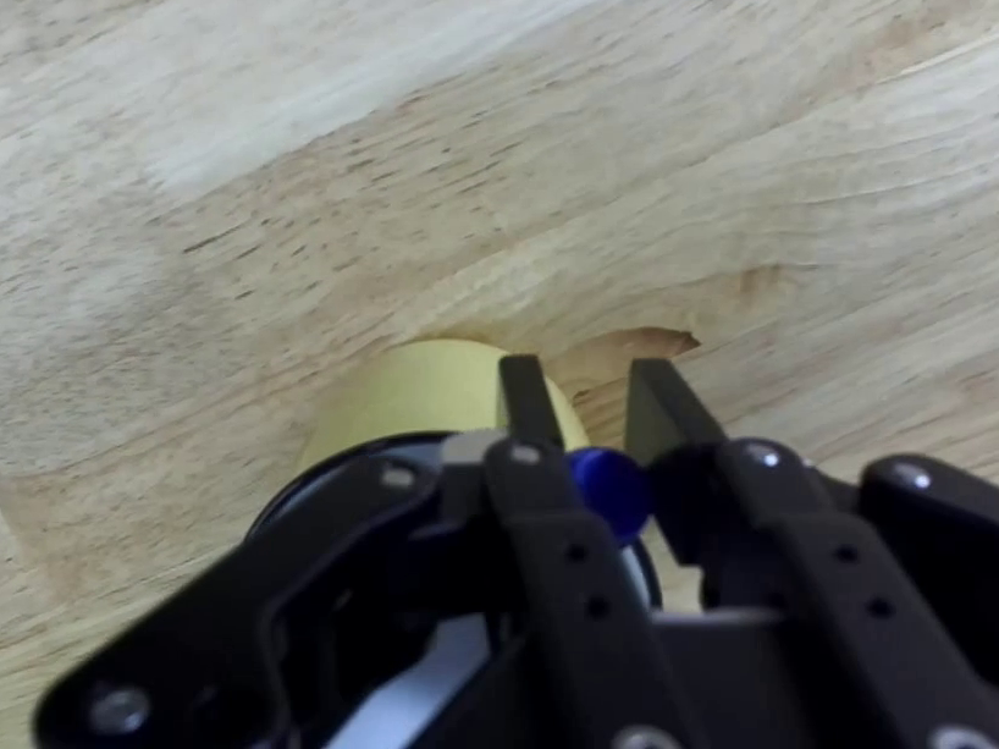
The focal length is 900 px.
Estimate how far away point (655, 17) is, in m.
0.24
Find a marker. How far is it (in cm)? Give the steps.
Location: (611, 493)
Edges: (582, 448), (645, 523)
Size in the image = sqrt((645 - 582)^2 + (523 - 448)^2) = 98 px
Actual size ≈ 1.7 cm
Distance from the camera = focal length * actual size / size in the image = 900 * 1.7 / 98 = 15.6 cm
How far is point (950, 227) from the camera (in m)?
0.25
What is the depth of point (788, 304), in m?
0.26
